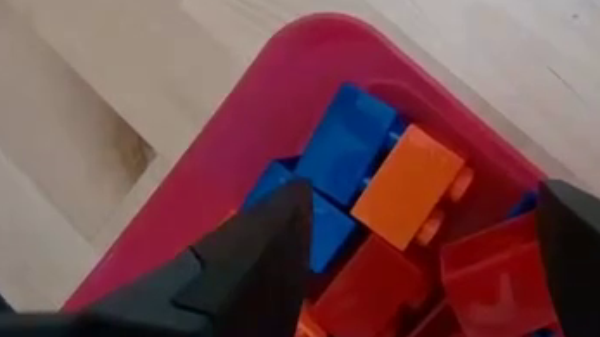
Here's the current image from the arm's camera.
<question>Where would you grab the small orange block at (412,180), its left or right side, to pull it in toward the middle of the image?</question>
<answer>Left</answer>
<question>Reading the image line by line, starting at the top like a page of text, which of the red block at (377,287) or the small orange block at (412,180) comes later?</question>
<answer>The red block</answer>
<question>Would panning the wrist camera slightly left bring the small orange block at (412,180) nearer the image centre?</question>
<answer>No</answer>
